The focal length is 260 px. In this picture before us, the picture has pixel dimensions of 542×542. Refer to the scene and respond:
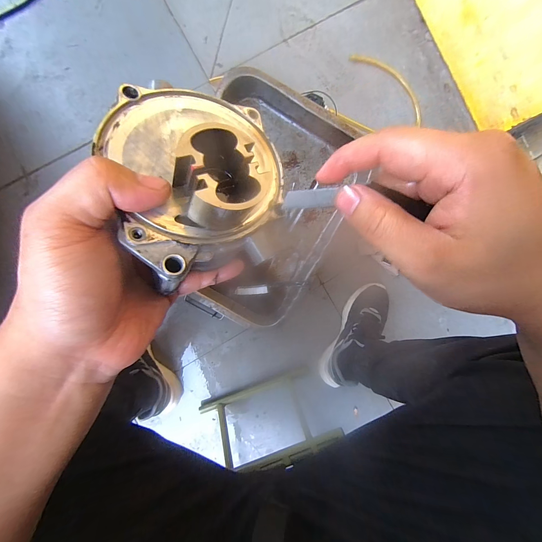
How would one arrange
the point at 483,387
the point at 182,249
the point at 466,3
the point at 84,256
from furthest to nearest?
1. the point at 466,3
2. the point at 483,387
3. the point at 182,249
4. the point at 84,256

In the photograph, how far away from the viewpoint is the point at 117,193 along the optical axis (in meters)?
0.11

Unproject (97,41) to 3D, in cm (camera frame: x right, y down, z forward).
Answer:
(-42.1, -55.7, 63.0)

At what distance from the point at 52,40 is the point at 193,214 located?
0.86m

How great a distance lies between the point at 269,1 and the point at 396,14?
333mm

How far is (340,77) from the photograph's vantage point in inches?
26.78

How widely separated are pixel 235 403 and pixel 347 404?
0.995ft

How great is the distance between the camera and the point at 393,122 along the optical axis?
67.3 cm

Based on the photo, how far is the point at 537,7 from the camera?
0.52 meters

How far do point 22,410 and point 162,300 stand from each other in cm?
8.2

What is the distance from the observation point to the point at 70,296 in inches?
4.34

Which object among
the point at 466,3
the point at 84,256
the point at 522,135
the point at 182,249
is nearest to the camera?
the point at 84,256

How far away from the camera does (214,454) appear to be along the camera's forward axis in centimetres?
68.3

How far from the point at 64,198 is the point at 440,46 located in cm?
98.6

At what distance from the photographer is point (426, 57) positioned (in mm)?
693

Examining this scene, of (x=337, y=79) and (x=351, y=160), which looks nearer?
(x=351, y=160)

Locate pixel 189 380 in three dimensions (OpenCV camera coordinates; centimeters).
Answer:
(-21.4, 28.8, 68.0)

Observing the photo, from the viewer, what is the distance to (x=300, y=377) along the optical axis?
2.310 ft

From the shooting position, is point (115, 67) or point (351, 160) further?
point (115, 67)

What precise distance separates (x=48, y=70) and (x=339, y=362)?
0.99 metres

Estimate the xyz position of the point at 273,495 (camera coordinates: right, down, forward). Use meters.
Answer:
(0.003, 0.283, 0.326)

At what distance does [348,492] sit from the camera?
31.8 centimetres

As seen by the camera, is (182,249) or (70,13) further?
(70,13)
